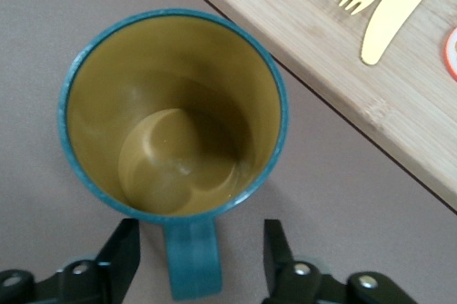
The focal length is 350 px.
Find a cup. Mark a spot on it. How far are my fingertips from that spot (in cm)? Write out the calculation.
Where the fingertips would meet: at (200, 249), depth ~ 16.4 cm
Cup: at (174, 107), depth ~ 22.3 cm
Ahead = object depth - fingertip depth = 22.3 - 16.4 = 5.9 cm
Right of the fingertips ~ -2.0 cm
Down from the fingertips ~ -6.8 cm
Straight-line distance = sqrt(ahead**2 + right**2 + down**2) = sqrt(5.9**2 + (-2.0)**2 + (-6.8)**2) = 9.2 cm
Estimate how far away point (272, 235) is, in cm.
14.0
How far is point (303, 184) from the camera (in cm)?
21.9
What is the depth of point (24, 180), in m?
0.203
